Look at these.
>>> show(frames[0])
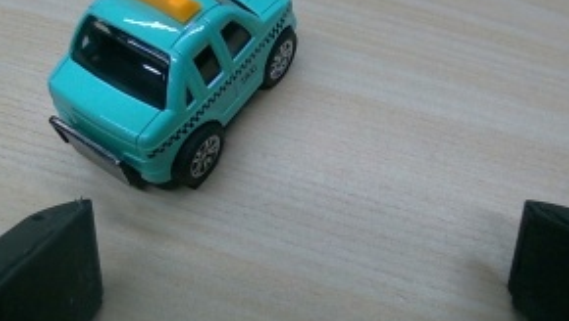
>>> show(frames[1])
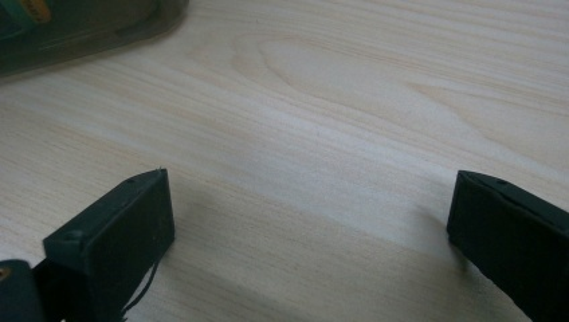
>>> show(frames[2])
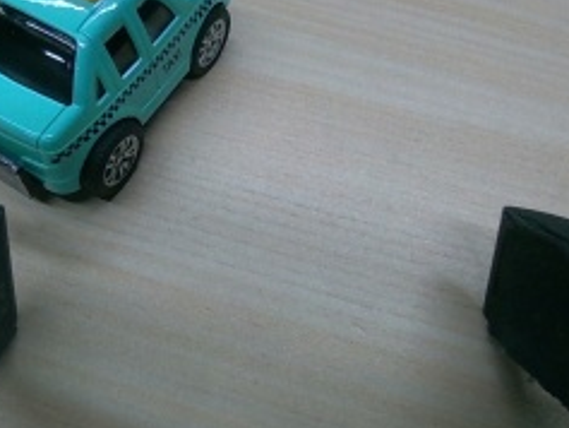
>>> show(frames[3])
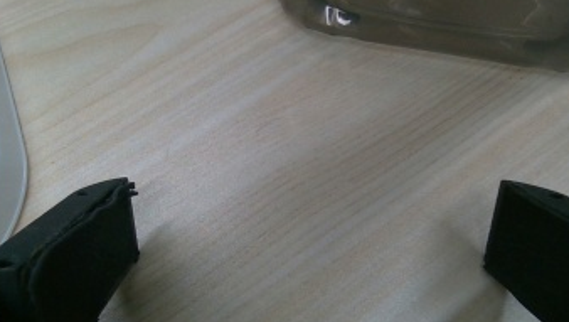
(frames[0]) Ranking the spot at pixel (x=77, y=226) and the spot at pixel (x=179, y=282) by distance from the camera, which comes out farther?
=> spot at pixel (x=179, y=282)
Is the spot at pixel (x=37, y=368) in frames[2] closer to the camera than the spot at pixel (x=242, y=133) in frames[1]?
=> Yep
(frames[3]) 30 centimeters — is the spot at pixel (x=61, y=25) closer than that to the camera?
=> Yep
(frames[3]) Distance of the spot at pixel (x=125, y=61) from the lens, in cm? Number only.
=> 13.0
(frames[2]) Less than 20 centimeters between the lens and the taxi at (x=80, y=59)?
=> Yep
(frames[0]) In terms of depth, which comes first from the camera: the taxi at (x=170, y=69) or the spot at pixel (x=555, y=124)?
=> taxi at (x=170, y=69)
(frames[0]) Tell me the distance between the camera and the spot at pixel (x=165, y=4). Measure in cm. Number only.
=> 8.9
